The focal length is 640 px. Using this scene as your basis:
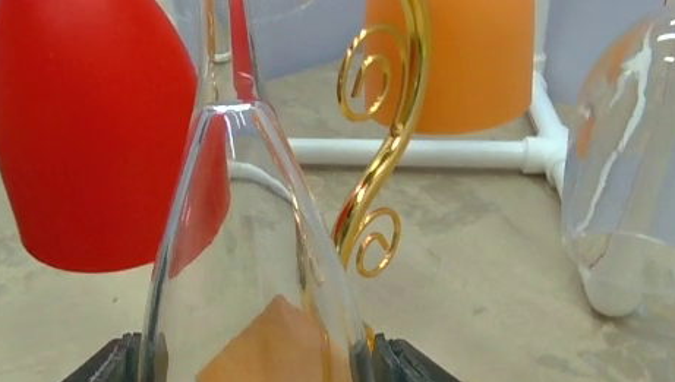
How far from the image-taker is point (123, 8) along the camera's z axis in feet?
0.681

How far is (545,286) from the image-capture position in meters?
0.481

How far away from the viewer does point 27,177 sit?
0.689 ft

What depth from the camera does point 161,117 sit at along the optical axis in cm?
21.8

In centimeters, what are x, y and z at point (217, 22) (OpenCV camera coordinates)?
(-2.2, -3.1, 11.6)

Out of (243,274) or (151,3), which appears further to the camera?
(151,3)

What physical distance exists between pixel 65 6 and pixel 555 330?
37.2cm

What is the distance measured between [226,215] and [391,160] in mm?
158

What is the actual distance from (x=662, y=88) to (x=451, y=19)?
88 millimetres

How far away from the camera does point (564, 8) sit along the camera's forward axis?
717 mm

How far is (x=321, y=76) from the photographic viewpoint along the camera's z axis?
0.844 meters

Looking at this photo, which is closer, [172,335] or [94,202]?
[172,335]

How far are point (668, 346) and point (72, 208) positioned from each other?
1.269 ft

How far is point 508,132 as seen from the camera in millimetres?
689

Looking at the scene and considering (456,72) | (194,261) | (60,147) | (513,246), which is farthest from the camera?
(513,246)

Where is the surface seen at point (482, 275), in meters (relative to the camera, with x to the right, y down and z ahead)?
(0.108, 0.065, 0.493)

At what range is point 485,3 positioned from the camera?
27.9cm

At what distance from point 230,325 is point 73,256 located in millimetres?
132

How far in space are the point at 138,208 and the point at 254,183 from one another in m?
0.119

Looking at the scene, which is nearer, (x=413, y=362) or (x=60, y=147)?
(x=413, y=362)

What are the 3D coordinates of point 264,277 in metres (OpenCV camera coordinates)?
(-0.014, 0.016, 0.116)

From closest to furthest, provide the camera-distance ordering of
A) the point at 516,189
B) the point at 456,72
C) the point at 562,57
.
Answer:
the point at 456,72 < the point at 516,189 < the point at 562,57

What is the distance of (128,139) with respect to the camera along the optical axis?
210 mm
